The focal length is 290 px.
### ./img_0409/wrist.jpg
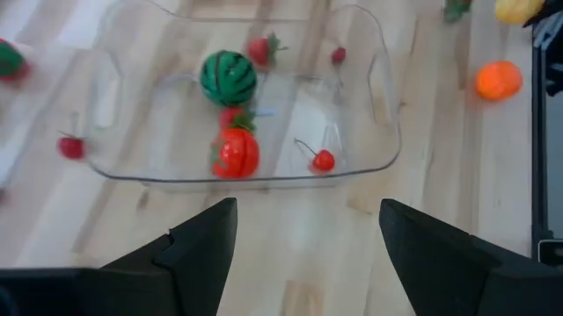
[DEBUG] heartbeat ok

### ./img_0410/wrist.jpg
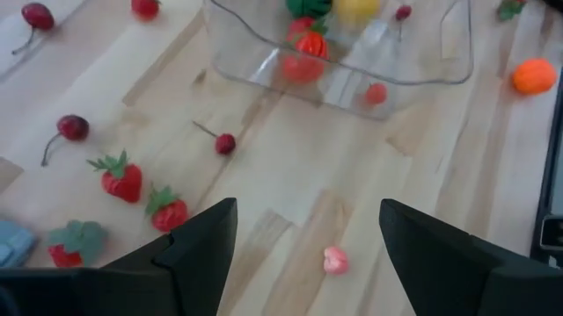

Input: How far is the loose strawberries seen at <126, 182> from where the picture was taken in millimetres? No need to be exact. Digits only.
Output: 237
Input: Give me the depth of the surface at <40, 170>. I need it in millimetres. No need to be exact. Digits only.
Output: 245
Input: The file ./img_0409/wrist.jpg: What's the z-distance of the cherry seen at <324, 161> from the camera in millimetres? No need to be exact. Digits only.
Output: 318
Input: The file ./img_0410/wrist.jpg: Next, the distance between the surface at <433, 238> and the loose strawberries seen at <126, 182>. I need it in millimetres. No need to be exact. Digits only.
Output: 236
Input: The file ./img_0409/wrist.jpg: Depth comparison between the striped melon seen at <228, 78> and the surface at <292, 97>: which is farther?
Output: surface at <292, 97>
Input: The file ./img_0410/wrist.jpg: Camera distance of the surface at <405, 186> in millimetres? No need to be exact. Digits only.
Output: 333
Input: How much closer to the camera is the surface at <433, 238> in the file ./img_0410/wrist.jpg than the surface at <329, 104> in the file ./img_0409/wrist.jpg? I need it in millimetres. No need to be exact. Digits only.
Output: 289
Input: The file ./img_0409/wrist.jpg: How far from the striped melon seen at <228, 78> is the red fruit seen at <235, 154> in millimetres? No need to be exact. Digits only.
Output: 81
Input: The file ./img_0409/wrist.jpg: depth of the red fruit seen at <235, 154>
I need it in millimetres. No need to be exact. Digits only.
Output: 276
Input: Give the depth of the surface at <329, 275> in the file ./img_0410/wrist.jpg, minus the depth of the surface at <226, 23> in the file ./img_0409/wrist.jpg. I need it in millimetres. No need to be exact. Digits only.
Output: -99
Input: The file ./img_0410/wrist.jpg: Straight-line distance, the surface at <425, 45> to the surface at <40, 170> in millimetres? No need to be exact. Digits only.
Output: 477
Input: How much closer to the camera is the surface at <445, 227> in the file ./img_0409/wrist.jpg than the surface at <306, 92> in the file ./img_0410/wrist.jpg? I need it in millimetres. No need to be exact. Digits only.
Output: 243
